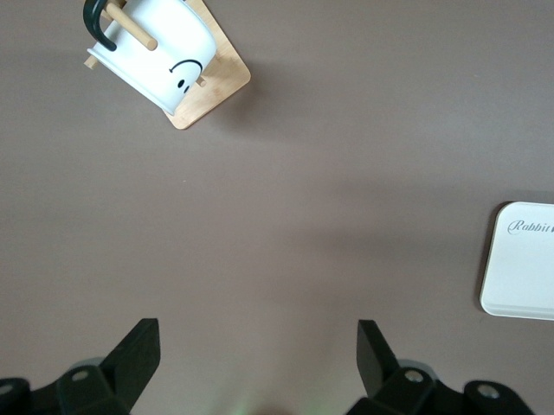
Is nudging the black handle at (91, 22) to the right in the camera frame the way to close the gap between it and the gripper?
yes
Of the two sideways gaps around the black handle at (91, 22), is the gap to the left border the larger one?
no
